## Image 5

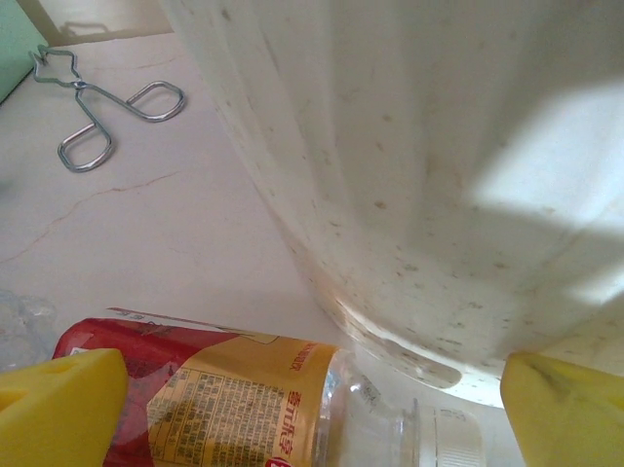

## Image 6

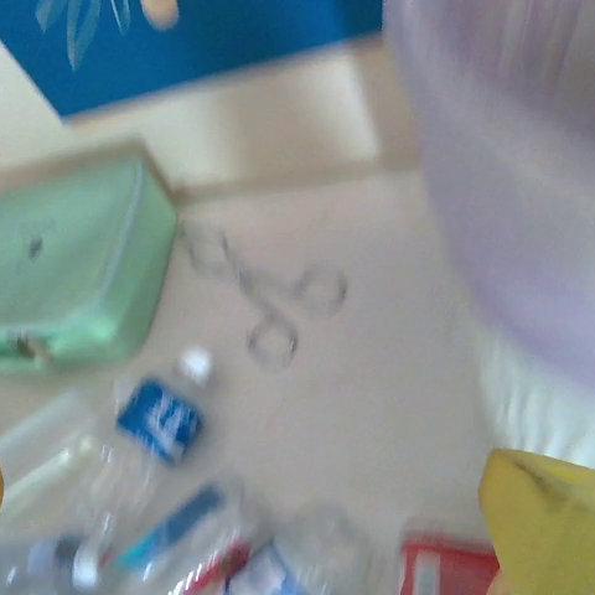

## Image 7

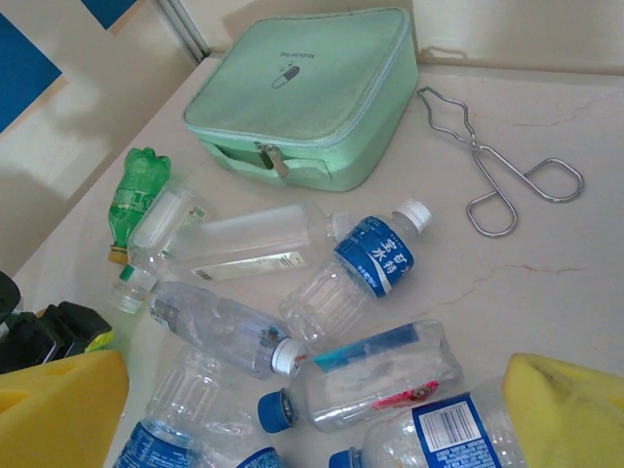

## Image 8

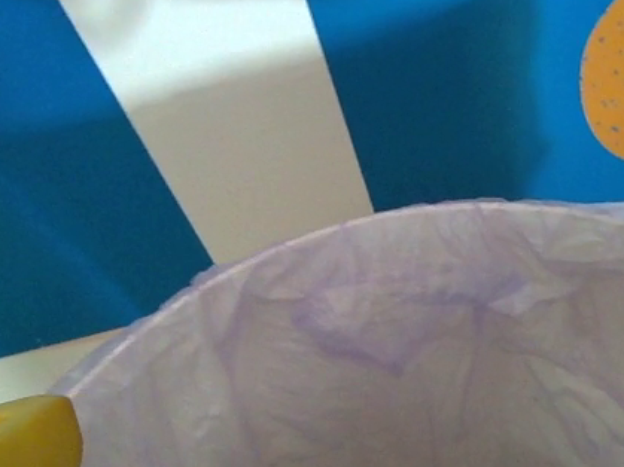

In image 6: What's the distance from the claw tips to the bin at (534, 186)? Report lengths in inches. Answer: 3.1
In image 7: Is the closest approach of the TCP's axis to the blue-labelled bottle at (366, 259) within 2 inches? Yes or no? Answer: No.
